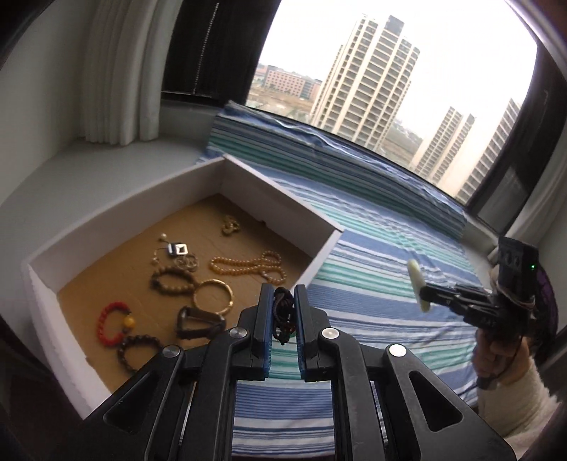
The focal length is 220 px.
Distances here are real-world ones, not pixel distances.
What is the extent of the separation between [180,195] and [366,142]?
0.725 meters

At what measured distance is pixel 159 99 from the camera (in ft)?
1.706

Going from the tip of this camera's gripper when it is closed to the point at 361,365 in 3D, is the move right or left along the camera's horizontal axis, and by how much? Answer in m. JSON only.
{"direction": "right", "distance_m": 0.026}

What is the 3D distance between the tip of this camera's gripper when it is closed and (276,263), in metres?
0.265

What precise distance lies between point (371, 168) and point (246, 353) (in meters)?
0.719

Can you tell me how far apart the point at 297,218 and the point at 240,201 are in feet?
0.457

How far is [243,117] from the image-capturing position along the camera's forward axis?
2.023 feet

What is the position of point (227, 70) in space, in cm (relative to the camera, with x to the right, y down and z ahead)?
(-18.2, -55.6, 56.9)

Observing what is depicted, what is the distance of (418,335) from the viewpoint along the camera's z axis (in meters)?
0.368

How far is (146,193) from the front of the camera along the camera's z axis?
307 mm

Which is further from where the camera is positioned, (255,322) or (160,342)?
(160,342)

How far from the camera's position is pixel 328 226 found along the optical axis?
1.254ft

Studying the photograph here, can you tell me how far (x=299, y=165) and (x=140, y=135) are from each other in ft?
1.808

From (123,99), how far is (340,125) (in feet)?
2.519

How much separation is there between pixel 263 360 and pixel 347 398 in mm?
34

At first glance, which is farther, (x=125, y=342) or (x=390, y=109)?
(x=390, y=109)

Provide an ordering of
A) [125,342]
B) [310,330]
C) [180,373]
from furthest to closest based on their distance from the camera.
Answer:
[125,342], [310,330], [180,373]

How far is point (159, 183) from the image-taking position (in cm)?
32.1

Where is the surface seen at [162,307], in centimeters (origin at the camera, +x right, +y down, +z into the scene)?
(-17.4, 10.6, 27.3)

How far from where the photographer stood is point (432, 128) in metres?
0.660

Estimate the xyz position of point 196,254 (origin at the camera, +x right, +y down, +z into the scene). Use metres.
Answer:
(-0.146, 0.034, 0.357)

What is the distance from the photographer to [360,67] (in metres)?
0.579

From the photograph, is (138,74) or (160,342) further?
(138,74)

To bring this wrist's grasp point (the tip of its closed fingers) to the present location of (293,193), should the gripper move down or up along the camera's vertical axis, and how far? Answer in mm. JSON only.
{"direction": "up", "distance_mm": 147}

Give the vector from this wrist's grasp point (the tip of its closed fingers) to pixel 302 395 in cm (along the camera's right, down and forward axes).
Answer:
(2.9, 19.0, 11.3)

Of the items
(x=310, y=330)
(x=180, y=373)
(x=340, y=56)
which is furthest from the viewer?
(x=340, y=56)

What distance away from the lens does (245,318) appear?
0.090 m
